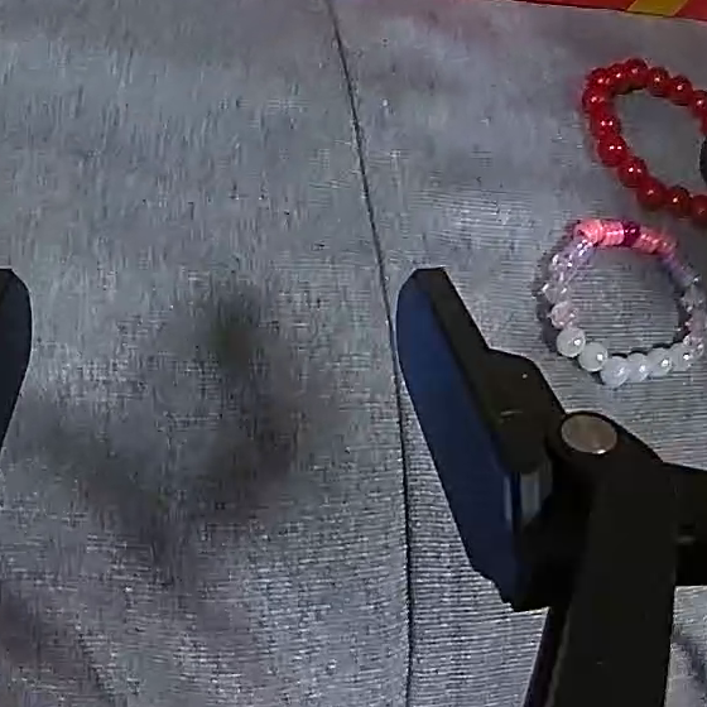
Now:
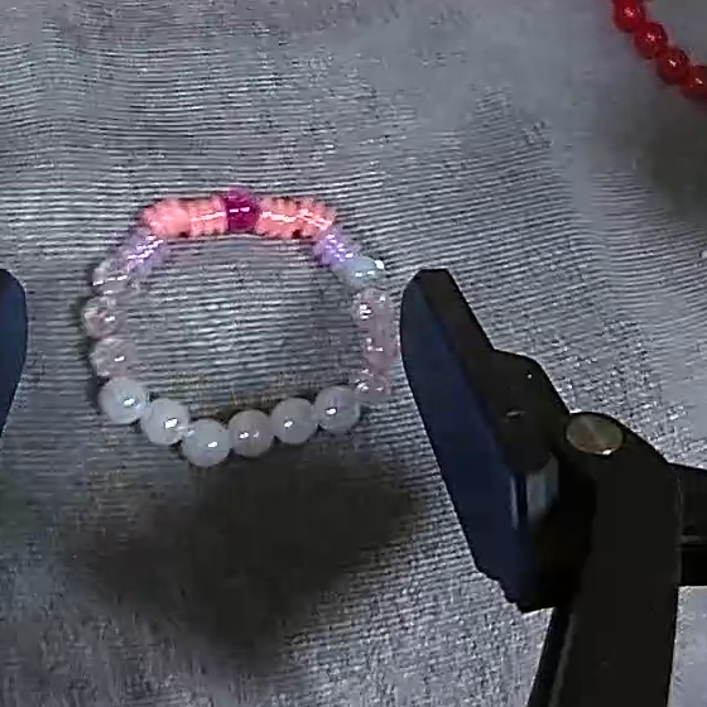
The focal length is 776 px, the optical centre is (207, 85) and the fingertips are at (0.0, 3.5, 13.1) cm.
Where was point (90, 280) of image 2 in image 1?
[544, 267]
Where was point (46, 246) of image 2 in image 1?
[516, 243]
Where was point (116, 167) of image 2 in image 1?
[551, 197]
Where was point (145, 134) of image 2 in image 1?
[563, 178]
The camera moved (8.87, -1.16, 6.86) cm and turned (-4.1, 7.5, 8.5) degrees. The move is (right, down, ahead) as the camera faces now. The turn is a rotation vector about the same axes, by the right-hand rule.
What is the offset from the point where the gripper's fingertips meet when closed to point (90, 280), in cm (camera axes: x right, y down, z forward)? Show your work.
In image 1: (544, 267)
Lens distortion: too large to triangulate
Estimated depth ≈ 13.0 cm
Right of the camera = (x − centre x) × depth ÷ focal length = (90 − 207) × 13.0 ÷ 776 = -2.0 cm
Down from the camera = (y − centre y) × depth ÷ focal length = (280 − 85) × 13.0 ÷ 776 = 3.3 cm
From the fingertips = (right, down, depth) − fingertips = (-2.0, 3.3, 13.0) − (0.0, 3.5, 13.1) = (-2.0, -0.2, -0.1) cm
Between the fingers? maybe
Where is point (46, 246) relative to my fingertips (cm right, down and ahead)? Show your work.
In image 1: (516, 243)
Lens distortion: too large to triangulate
Estimated depth ≈ 13.3 cm
Right of the camera ≈ -2.9 cm
Down from the camera ≈ 2.9 cm
From the fingertips = (right, down, depth) − fingertips = (-2.9, 2.9, 13.3) − (0.0, 3.5, 13.1) = (-2.9, -0.6, 0.2) cm
Between the fingers? maybe
